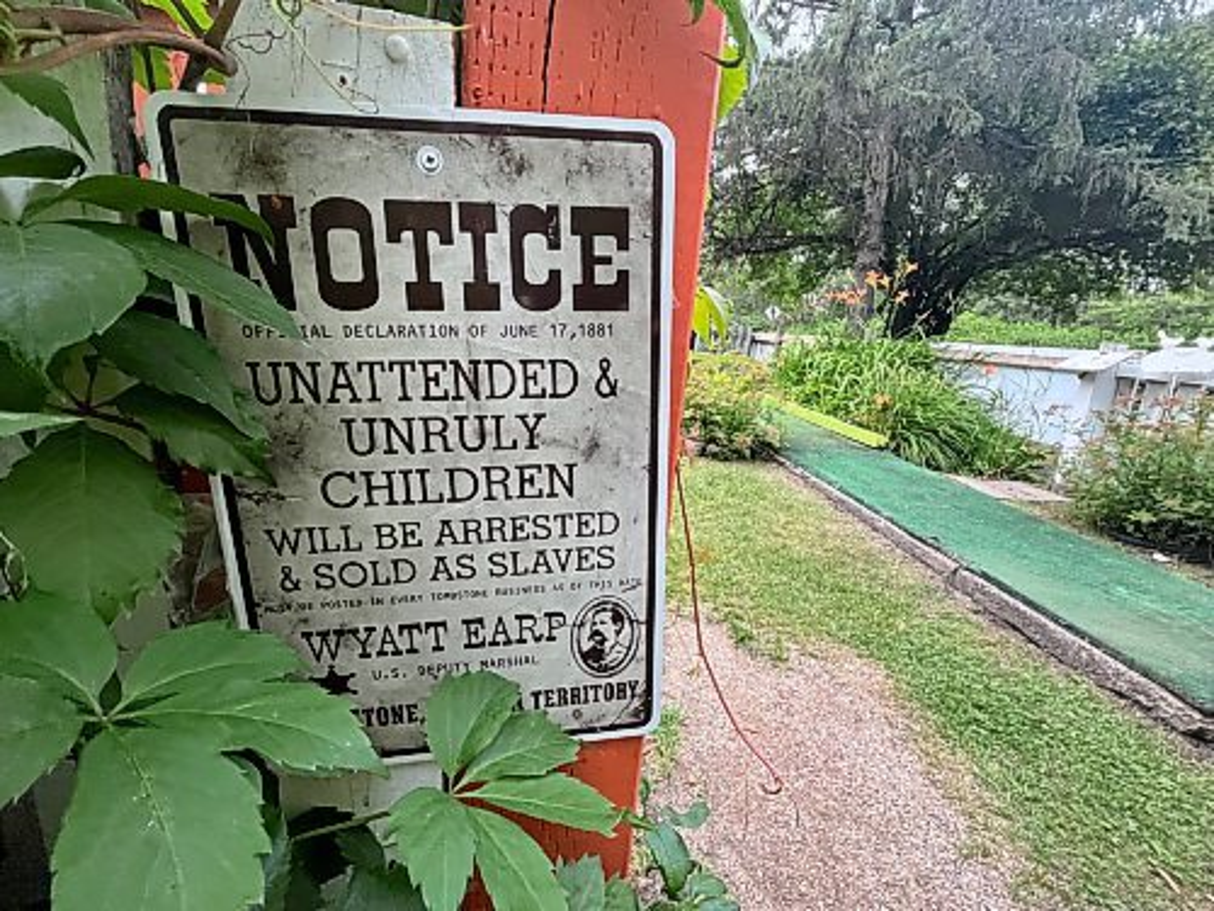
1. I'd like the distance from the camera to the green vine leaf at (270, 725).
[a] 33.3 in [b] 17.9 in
b
